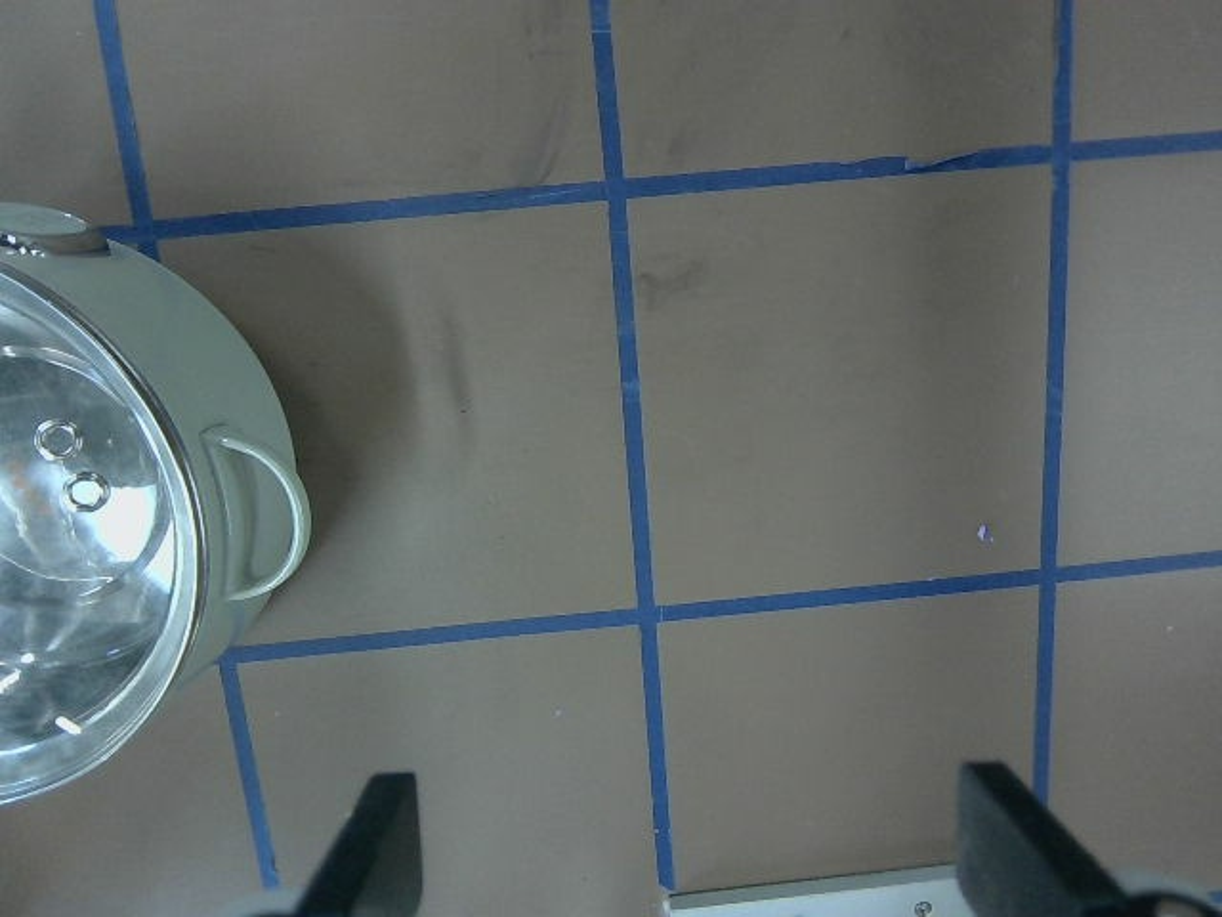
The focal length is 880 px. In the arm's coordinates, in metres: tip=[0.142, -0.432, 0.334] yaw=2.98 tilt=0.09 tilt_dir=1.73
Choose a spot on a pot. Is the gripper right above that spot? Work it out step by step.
Pot: at (125, 459)
Spot straight below the gripper: (621, 457)
Offset right in the picture ≈ -0.242 m
Offset up in the picture ≈ 0.015 m
Picture right, in the arm's axes = (cos(yaw), sin(yaw)) = (cos(2.98), sin(2.98)) = (-0.987, 0.161)
Picture up, in the arm's axes = (-sin(yaw), cos(yaw)) = (-0.161, -0.987)
Move = offset right × picture right + offset up × picture up = -0.242 × (-0.987, 0.161) + 0.015 × (-0.161, -0.987) = (0.236, -0.054) m
Target = tip + move = (0.142, -0.432) + (0.236, -0.054) = (0.378, -0.486) m
Distance to move = √(0.236² + (-0.054)²) = 0.242 m
Lined up (within 0.02 m)? 0.242 ≥ 0.02, so no
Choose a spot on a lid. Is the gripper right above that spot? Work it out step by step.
Lid: at (100, 564)
Spot straight below the gripper: (621, 457)
Offset right in the picture ≈ -0.250 m
Offset up in the picture ≈ -0.032 m
Picture right, in the arm's axes = (cos(yaw), sin(yaw)) = (cos(2.98), sin(2.98)) = (-0.987, 0.161)
Picture up, in the arm's axes = (-sin(yaw), cos(yaw)) = (-0.161, -0.987)
Move = offset right × picture right + offset up × picture up = -0.250 × (-0.987, 0.161) + (-0.032) × (-0.161, -0.987) = (0.252, -0.009) m
Target = tip + move = (0.142, -0.432) + (0.252, -0.009) = (0.394, -0.441) m
Distance to move = √(0.252² + (-0.009)²) = 0.252 m
Lined up (within 0.02 m)? 0.252 ≥ 0.02, so no
